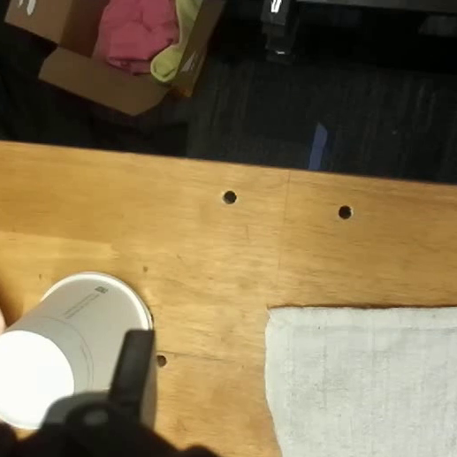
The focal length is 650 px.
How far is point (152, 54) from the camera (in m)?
1.165
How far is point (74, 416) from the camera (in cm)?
11.5
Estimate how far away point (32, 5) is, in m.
1.107
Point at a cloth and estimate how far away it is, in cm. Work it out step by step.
Location: (138, 31)
Endpoints: (99, 25), (178, 40)
Size in pixels = sqrt((178 - 99)**2 + (40 - 25)**2) = 80 px
Real size ~ 15.2 cm
Distance = focal length * real size / size in pixels = 650 * 15.2 / 80 = 123.5 cm
